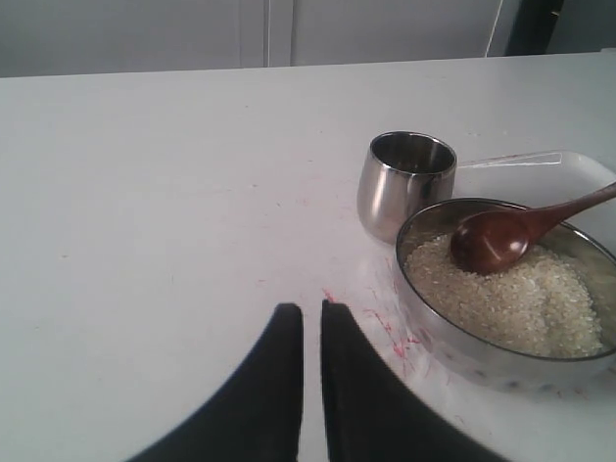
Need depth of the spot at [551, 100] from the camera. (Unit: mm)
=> Its depth is about 749 mm.
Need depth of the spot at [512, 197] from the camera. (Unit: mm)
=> Its depth is about 530 mm.
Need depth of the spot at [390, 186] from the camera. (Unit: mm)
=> Its depth is about 426 mm.
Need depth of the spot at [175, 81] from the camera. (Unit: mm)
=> Its depth is about 721 mm.
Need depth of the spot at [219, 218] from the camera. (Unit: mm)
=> Its depth is about 479 mm.
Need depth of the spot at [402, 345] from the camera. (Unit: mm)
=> Its depth is about 367 mm.
